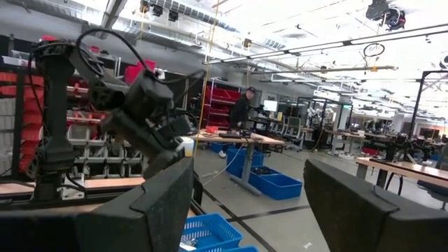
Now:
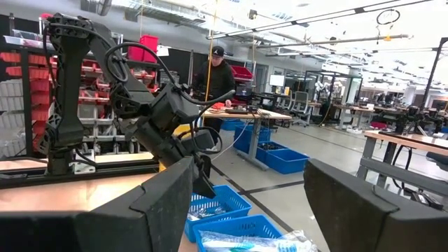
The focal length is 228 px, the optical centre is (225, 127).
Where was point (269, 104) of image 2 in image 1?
[263, 129]
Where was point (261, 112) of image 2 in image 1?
[254, 136]
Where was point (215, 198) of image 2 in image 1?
[206, 226]
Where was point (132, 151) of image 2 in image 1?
[123, 174]
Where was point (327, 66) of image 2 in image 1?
[318, 92]
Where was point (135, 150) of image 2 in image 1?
[126, 172]
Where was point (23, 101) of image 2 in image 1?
[14, 121]
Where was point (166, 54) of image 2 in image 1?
[163, 77]
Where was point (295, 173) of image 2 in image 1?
[288, 200]
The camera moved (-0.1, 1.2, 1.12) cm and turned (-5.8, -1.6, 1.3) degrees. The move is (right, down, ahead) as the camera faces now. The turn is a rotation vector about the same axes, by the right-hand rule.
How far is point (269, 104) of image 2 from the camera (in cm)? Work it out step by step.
In image 1: (263, 129)
Lens distortion: small
Without the rotation = (263, 129) rotated by (5.8, 1.6, -1.3) degrees = (270, 105)
Shift in x = 270 - 269 = 1 px, too small to triangulate
Depth: about 478.0 cm
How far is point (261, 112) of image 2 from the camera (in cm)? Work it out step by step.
In image 1: (254, 136)
Lens distortion: small
Without the rotation = (254, 136) rotated by (5.8, 1.6, -1.3) degrees = (260, 112)
Shift in x = 260 - 261 = -1 px, too small to triangulate
Depth: about 294.5 cm
